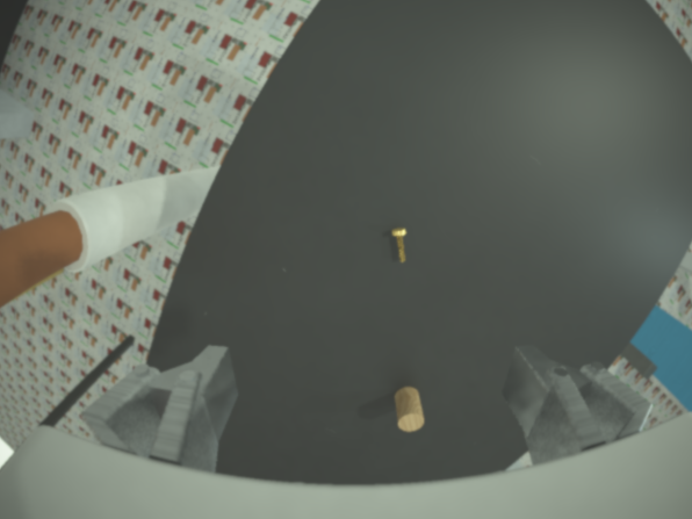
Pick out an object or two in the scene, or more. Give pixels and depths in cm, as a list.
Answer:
- cylinder [409, 409]: 32.6 cm
- bolt [399, 240]: 29.9 cm

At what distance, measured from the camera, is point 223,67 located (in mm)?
990

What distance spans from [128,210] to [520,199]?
45.8cm

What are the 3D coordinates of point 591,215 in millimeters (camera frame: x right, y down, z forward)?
(260, -46, 289)

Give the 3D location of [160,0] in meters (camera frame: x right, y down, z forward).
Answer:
(-0.717, -1.001, 0.890)

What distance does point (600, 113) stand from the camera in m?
0.254

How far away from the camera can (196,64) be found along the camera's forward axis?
984 millimetres

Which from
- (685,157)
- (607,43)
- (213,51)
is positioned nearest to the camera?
(607,43)

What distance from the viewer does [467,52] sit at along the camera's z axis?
249mm

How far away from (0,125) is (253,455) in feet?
5.614

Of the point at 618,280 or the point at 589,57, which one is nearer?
the point at 589,57

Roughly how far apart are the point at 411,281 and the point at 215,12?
3.976ft

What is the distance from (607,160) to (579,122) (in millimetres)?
55

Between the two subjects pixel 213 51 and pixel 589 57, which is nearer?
pixel 589 57

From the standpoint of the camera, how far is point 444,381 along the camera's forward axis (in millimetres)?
357

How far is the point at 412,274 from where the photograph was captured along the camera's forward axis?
1.040ft

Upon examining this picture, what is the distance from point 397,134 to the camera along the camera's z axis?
277mm

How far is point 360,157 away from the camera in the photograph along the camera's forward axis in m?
0.285
